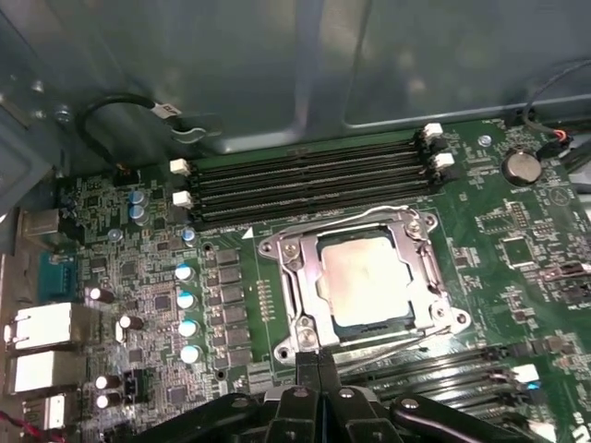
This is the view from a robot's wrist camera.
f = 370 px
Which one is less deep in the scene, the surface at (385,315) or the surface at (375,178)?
The surface at (385,315), I think.
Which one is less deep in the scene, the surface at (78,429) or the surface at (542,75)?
The surface at (78,429), I think.
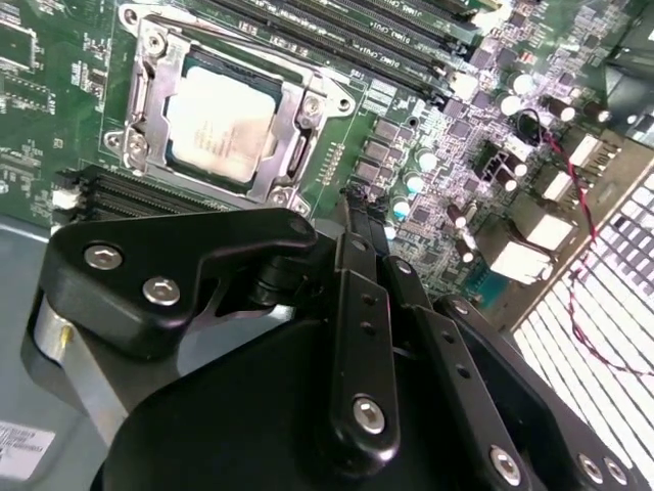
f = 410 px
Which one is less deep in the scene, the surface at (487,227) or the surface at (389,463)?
The surface at (389,463), I think.
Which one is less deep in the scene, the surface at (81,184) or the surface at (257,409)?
The surface at (257,409), I think.
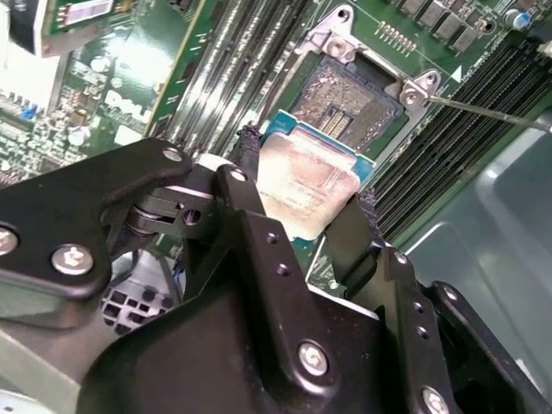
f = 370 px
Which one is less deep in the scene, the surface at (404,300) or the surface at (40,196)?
The surface at (40,196), I think.
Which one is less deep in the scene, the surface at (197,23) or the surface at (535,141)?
The surface at (197,23), I think.
